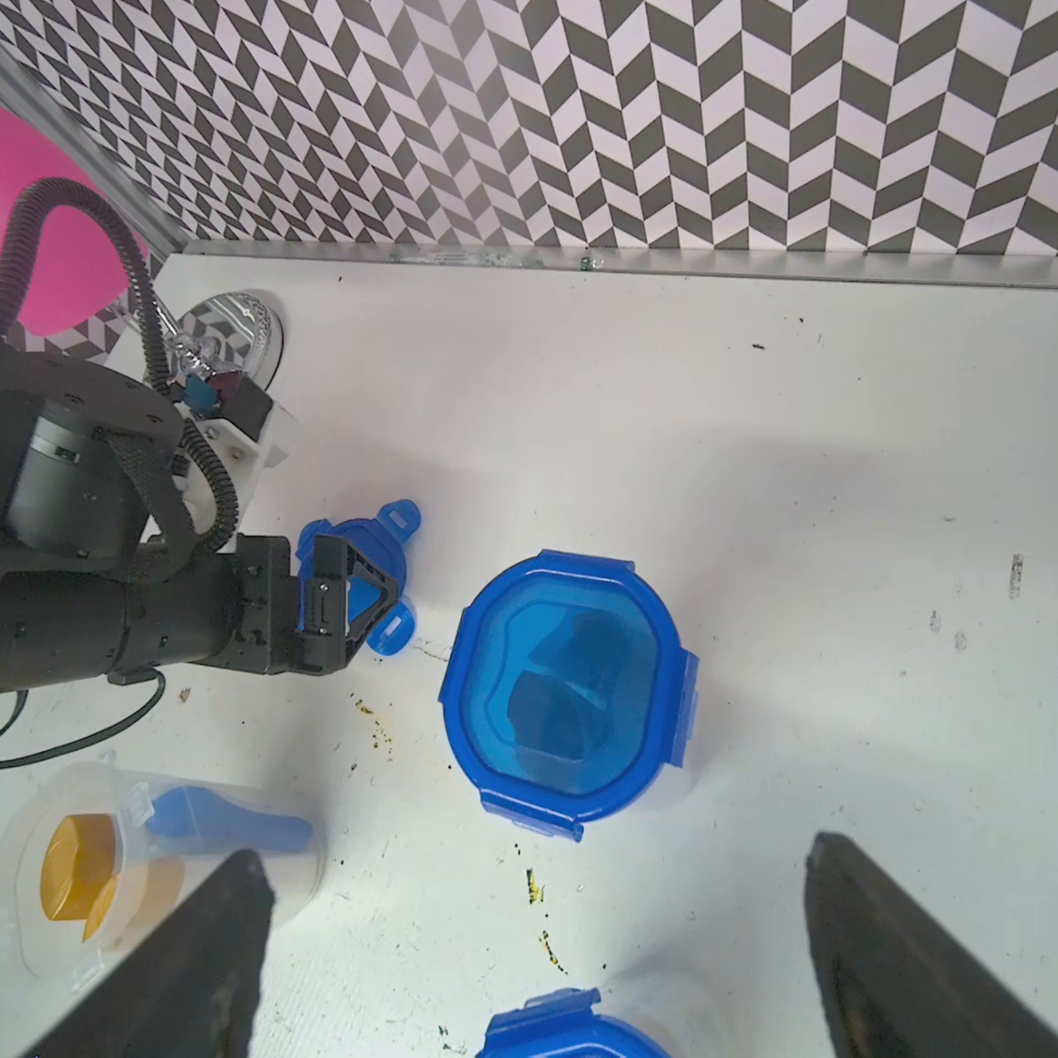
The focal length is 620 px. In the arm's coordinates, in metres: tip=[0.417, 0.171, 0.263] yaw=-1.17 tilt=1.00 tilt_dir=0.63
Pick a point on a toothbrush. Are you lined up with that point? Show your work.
Toothbrush: at (229, 825)
Where the gripper would land, going straight down: (674, 887)
Offset right in the image ~ -0.205 m
Offset up in the image ~ 0.022 m
Image right, in the arm's axes = (cos(yaw), sin(yaw)) = (cos(-1.17), sin(-1.17)) = (0.390, -0.921)
Image up, in the arm's axes = (-sin(yaw), cos(yaw)) = (0.921, 0.390)
Move = offset right * image right + offset up * image up = -0.205 * (0.390, -0.921) + 0.022 * (0.921, 0.390) = (-0.060, 0.197) m
Target = tip + move = (0.417, 0.171) + (-0.060, 0.197) = (0.357, 0.368) m
Distance to move = sqrt((-0.060)**2 + 0.197**2) = 0.206 m
Lined up (within 0.02 m)? 0.206 >= 0.02, so no
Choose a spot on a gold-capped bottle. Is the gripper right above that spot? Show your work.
Gold-capped bottle: at (80, 867)
Where the gripper would land, going straight down: (674, 887)
Offset right in the image ~ -0.258 m
Offset up in the image ~ 0.004 m
Image right, in the arm's axes = (cos(yaw), sin(yaw)) = (cos(-1.17), sin(-1.17)) = (0.390, -0.921)
Image up, in the arm's axes = (-sin(yaw), cos(yaw)) = (0.921, 0.390)
Move = offset right * image right + offset up * image up = -0.258 * (0.390, -0.921) + 0.004 * (0.921, 0.390) = (-0.097, 0.239) m
Target = tip + move = (0.417, 0.171) + (-0.097, 0.239) = (0.320, 0.410) m
Distance to move = sqrt((-0.097)**2 + 0.239**2) = 0.258 m
Lined up (within 0.02 m)? 0.258 >= 0.02, so no
